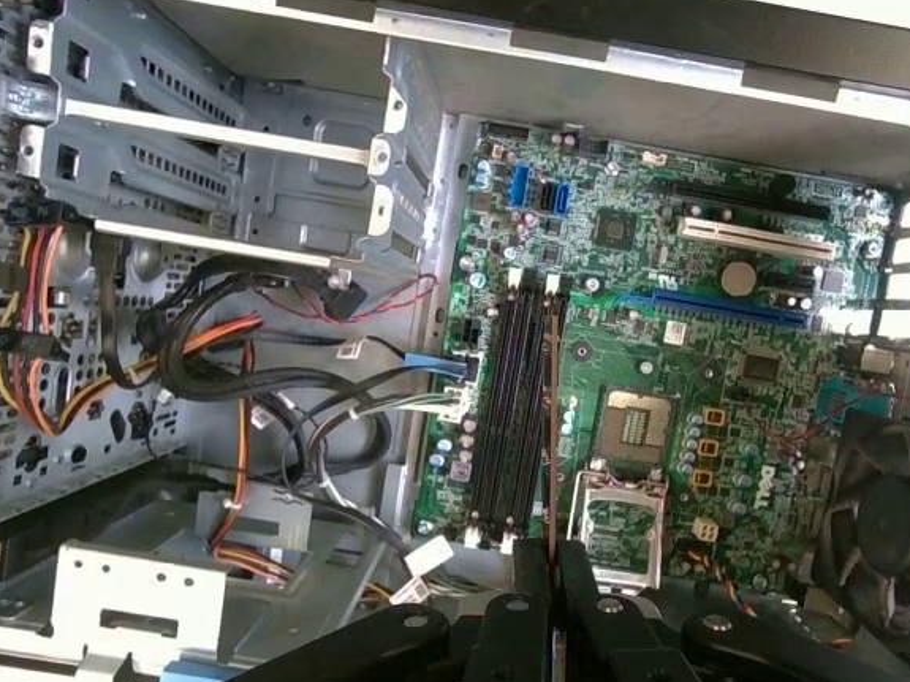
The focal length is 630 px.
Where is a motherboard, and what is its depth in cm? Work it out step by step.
Location: (646, 293)
Edge pixels: (447, 334), (886, 406)
Size in pixels = sqrt((886 - 447)^2 + (406 - 334)^2) = 445 px
Real size ≈ 24.4 cm
Distance = focal length * real size / size in pixels = 630 * 24.4 / 445 = 34.5 cm
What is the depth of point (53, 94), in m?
0.213
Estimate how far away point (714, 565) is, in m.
0.366
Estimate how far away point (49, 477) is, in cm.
26.8
